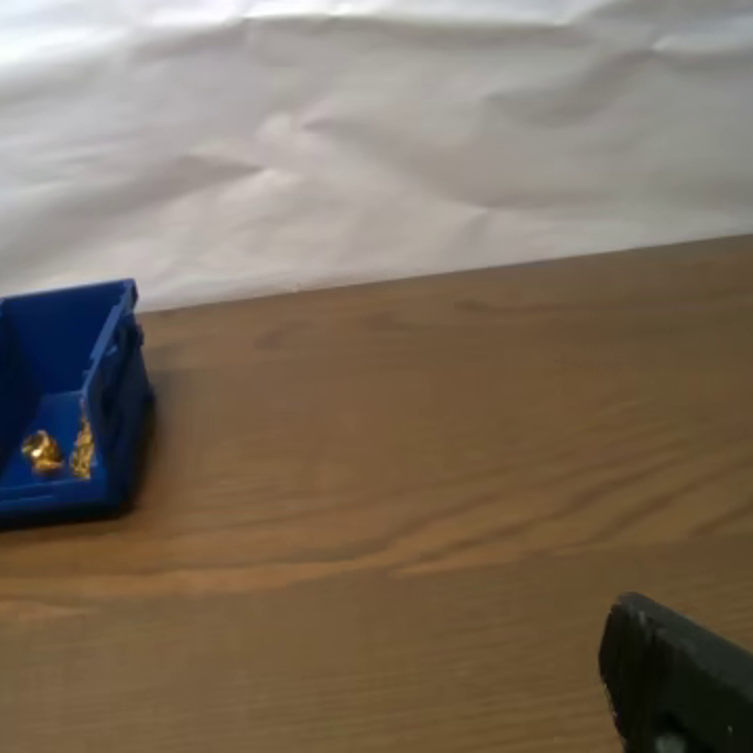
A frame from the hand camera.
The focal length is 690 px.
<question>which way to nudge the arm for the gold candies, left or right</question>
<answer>left</answer>
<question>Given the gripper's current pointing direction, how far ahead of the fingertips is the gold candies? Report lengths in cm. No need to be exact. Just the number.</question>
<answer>28</answer>
